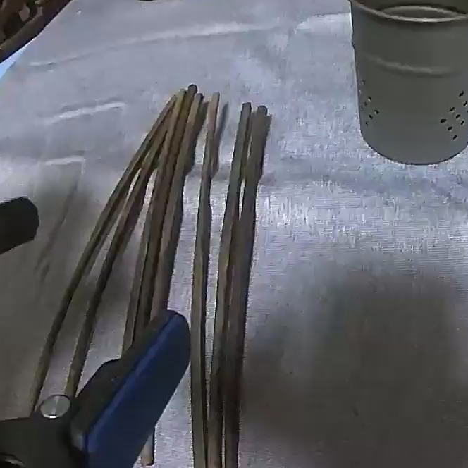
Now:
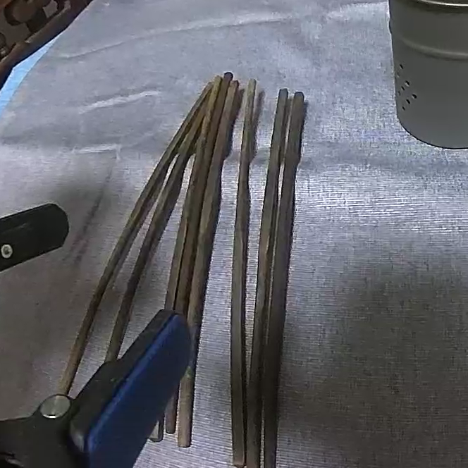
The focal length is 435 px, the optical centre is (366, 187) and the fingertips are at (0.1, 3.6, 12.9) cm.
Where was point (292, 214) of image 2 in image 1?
[253, 232]
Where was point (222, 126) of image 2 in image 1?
[185, 140]
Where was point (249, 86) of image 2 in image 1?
[212, 99]
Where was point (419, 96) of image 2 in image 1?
[381, 112]
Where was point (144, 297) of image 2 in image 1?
[106, 312]
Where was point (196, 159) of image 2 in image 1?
[158, 174]
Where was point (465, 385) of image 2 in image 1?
[426, 407]
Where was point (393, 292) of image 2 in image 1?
[352, 313]
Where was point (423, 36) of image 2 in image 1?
[384, 51]
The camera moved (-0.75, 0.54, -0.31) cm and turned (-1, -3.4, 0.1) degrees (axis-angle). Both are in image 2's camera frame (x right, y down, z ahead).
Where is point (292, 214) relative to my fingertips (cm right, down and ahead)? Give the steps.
Same point in image 1: (253, 232)
Lens distortion: too large to triangulate
Depth by eye ≈ 24.2 cm
Right of the camera = (x - centre x) × depth / focal length = (292 - 366) × 24.2 / 435 = -4.1 cm
Down from the camera = (y - centre y) × depth / focal length = (214 - 187) × 24.2 / 435 = 1.5 cm
Offset = (right, down, depth) - fingertips = (-4.1, 1.5, 24.2) - (0.1, 3.6, 12.9) = (-4.2, -2.1, 11.3) cm
Is that point where the fingertips would close? no
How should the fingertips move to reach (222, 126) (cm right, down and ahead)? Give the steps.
Same point in image 1: (185, 140)
Lens distortion: too large to triangulate
Depth by eye ≈ 28.4 cm
Right of the camera ≈ -9.9 cm
Down from the camera ≈ -4.2 cm
Offset = (right, down, depth) - fingertips = (-9.9, -4.2, 28.4) - (0.1, 3.6, 12.9) = (-10.0, -7.8, 15.5) cm
Is that point where the fingertips would close? no
